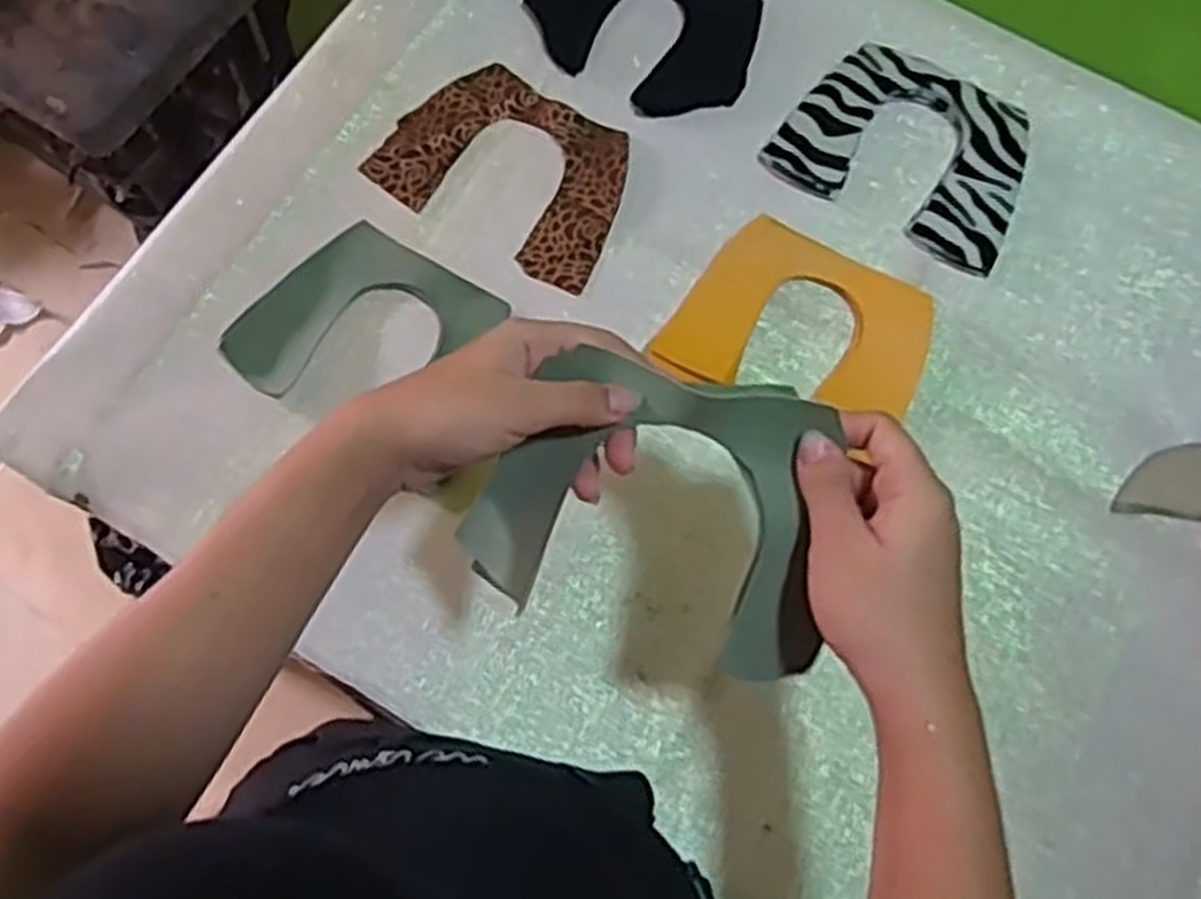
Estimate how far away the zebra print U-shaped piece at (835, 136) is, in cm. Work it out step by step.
Edges: (787, 115), (1010, 227)
Physical size ~ 16.3 cm
Size in pixels = sqrt((1010 - 787)**2 + (227 - 115)**2) = 250 px
Focal length ~ 1010 px
Distance from the camera = focal length * physical size / size in pixels = 1010 * 16.3 / 250 = 65.9 cm
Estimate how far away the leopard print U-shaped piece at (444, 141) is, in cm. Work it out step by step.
Edges: (400, 118), (610, 233)
Physical size ~ 15.9 cm
Size in pixels = sqrt((610 - 400)**2 + (233 - 118)**2) = 239 px
Distance from the camera = focal length * physical size / size in pixels = 1010 * 15.9 / 239 = 67.2 cm
